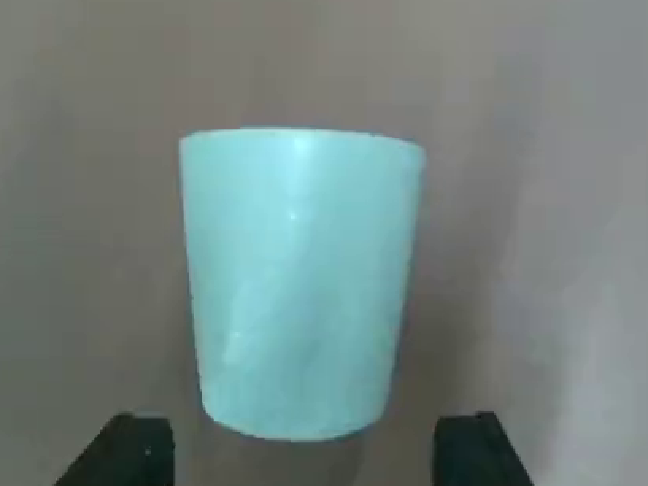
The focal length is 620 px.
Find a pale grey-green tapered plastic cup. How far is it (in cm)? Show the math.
Pixel: (300, 215)
Opposite edges: (302, 129), (302, 439)
Span in the image = 439 - 129 = 310 px
True span ~ 8.0 cm
Depth = focal length * true span / span in the image = 620 * 8.0 / 310 = 16.0 cm
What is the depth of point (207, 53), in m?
0.245
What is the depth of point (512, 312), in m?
0.214
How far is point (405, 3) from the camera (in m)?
0.236
